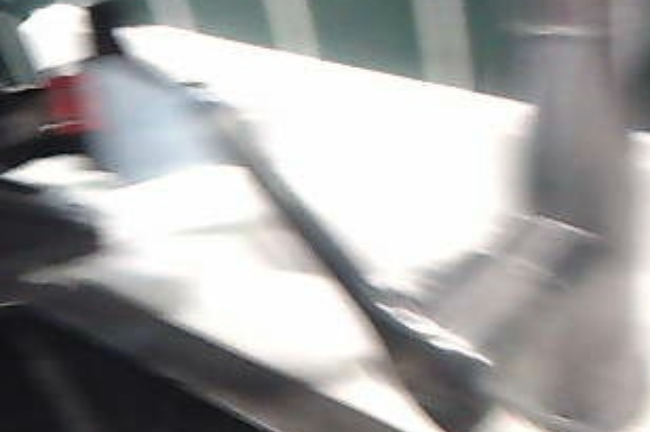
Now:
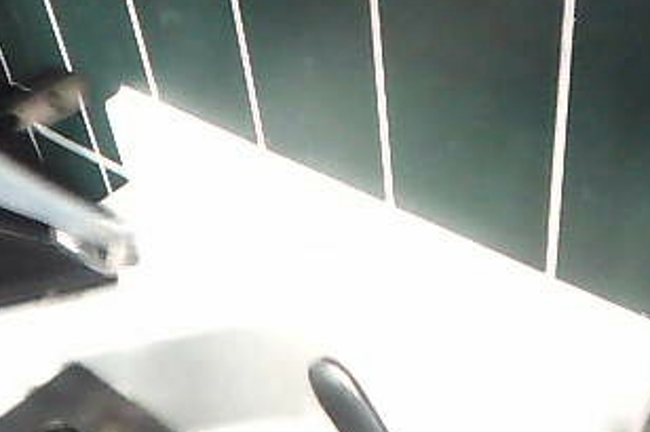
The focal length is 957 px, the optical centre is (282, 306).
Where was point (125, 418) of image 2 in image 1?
[84, 291]
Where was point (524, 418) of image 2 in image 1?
[458, 239]
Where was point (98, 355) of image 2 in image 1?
hidden
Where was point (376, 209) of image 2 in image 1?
[302, 68]
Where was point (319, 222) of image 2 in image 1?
[254, 95]
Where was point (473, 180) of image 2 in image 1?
[381, 8]
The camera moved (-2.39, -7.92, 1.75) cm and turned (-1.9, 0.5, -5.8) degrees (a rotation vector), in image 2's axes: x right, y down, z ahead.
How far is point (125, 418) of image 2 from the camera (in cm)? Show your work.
Match in image 1: (84, 291)
Lens distortion: small
Corrected for the turn = (84, 291) rotated by (1.9, -0.5, 5.8) degrees = (79, 239)
Shift in y = 239 - 418 = -179 px
Pixels from centre = 239 - 306 = -67 px
Depth = (focal length × move down - pixels from centre × move ahead) / shift = (957 × (-7.92) - (-67) × 1.75) / (-179) = (-7579.44 - (-117.25)) / (-179) = -7462.19 / (-179) = 41.7 cm
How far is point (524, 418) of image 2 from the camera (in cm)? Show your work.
Match in image 1: (458, 239)
Lens distortion: small
Corrected for the turn = (458, 239) rotated by (1.9, -0.5, 5.8) degrees = (457, 225)
Shift in y = 225 - 418 = -193 px
Pixels from centre = 225 - 306 = -81 px
Depth = (focal length × move down - pixels from centre × move ahead) / shift = (957 × (-7.92) - (-81) × 1.75) / (-193) = (-7579.44 - (-141.75)) / (-193) = -7437.69 / (-193) = 38.5 cm
